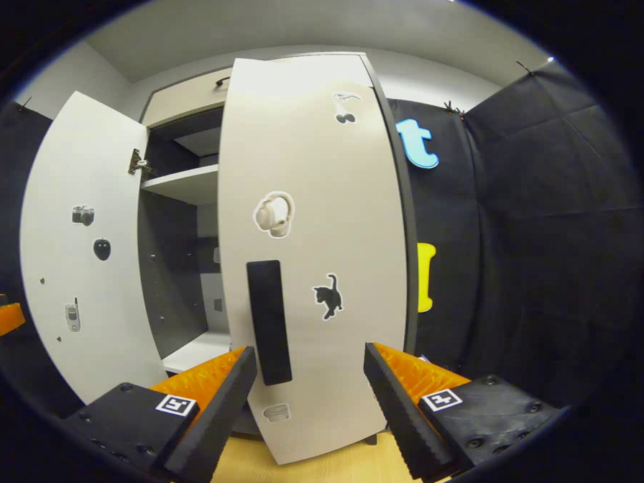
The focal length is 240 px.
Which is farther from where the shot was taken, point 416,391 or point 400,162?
point 400,162

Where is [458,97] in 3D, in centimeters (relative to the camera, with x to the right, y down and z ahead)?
(84.4, -97.7, 93.0)

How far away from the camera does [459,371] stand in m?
0.83

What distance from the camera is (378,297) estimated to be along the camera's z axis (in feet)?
1.06

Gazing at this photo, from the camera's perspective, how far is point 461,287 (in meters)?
0.84

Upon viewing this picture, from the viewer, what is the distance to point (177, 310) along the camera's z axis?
0.45 meters

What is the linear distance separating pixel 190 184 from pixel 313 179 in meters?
0.28

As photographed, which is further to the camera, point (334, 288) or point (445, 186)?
point (445, 186)

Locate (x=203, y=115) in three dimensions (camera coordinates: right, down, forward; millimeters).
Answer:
(-235, -297, 358)

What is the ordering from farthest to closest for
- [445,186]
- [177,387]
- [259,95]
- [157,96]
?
[445,186]
[157,96]
[259,95]
[177,387]

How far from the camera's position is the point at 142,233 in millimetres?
352

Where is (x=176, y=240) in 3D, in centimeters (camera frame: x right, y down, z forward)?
(-35.7, -0.4, 48.6)

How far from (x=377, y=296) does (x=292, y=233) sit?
0.16 m

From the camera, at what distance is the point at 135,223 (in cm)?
32.6

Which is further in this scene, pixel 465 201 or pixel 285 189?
pixel 465 201

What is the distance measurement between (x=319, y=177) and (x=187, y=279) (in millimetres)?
463

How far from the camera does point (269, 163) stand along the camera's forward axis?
11.08 inches

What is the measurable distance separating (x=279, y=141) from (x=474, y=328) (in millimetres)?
1123

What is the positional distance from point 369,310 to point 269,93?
0.41m

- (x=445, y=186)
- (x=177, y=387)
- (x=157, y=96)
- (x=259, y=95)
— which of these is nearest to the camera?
(x=177, y=387)

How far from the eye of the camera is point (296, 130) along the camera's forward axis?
0.970 ft

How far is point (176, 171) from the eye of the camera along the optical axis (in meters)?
0.47

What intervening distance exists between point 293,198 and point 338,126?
0.16 metres
